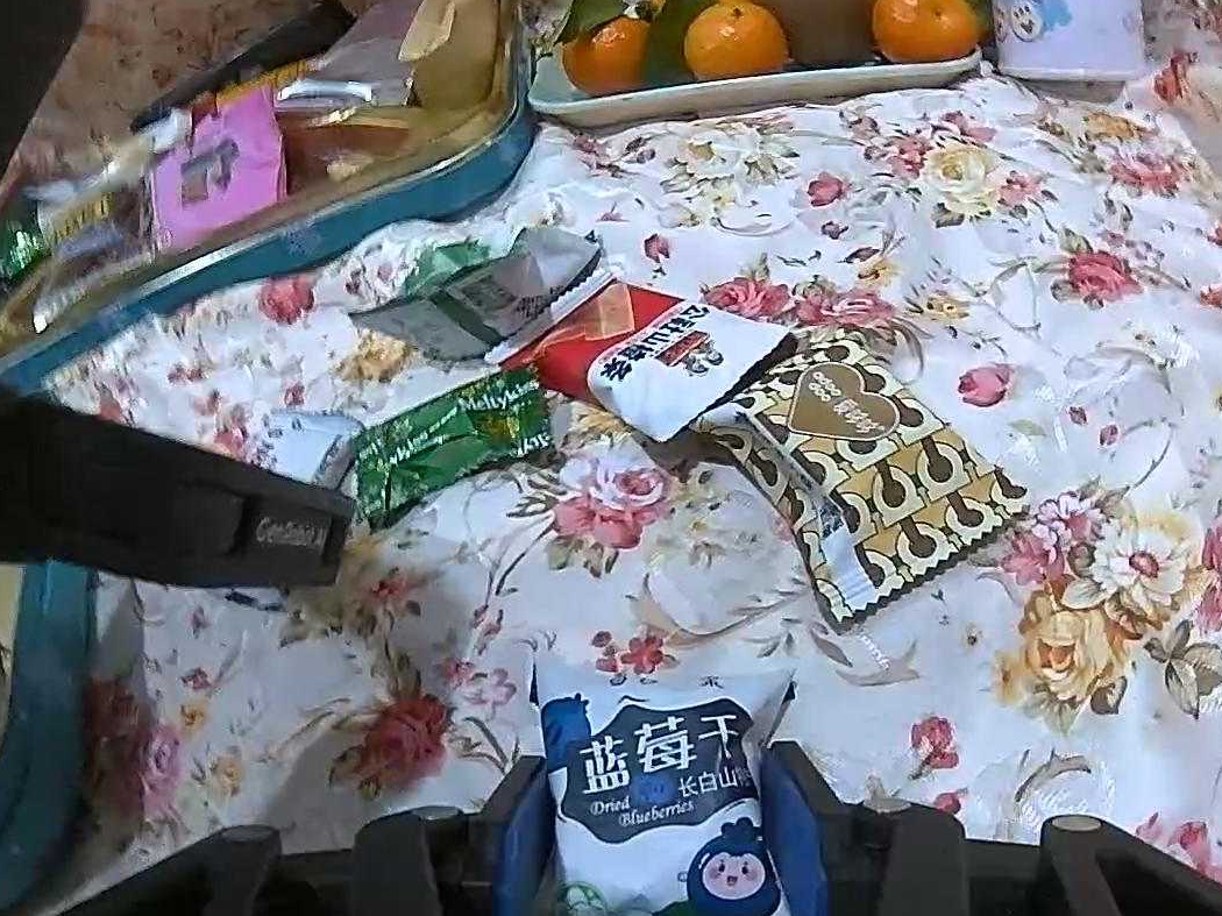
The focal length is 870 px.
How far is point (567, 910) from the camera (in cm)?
12.1
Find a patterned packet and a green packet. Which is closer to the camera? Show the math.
Patterned packet: at (651, 765), depth ~ 13.4 cm
Green packet: at (489, 423), depth ~ 22.1 cm
Comparison: 13.4 < 22.1
Answer: patterned packet
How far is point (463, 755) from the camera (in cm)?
18.4
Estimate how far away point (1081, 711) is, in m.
0.158
